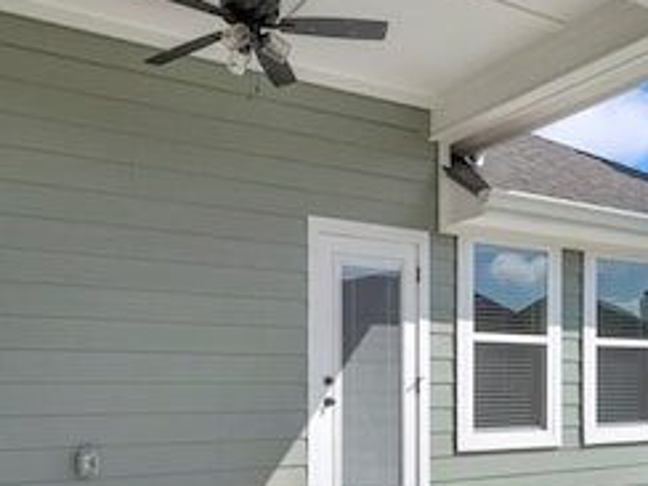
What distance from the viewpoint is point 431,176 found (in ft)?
17.8

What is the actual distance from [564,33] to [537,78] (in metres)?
0.28

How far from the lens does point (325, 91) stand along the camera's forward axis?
505cm

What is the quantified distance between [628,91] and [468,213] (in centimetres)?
120

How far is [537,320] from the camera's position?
5.92m

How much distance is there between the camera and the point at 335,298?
4919 millimetres

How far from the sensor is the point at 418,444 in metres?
5.06

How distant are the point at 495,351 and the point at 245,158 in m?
2.43

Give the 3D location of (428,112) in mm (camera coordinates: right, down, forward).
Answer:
(723, -869, 5473)

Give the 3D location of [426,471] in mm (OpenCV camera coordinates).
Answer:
(713, 1616, 5063)

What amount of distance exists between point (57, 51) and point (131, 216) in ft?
3.10

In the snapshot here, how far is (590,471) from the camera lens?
599 cm

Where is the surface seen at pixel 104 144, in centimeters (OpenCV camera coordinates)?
(-123, -52, 424)

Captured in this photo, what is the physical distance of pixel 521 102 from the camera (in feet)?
16.0

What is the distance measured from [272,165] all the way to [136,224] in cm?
97

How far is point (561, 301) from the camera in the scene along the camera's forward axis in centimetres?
606

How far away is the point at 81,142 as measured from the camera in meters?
4.18

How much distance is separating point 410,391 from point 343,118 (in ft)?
6.21
